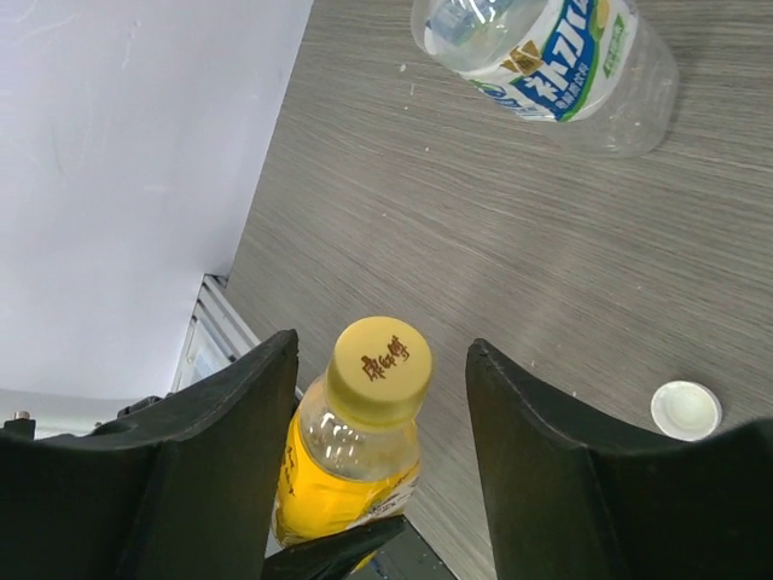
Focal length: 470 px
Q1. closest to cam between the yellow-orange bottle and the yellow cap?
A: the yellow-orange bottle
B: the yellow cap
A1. B

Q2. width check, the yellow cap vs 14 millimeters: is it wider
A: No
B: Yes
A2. B

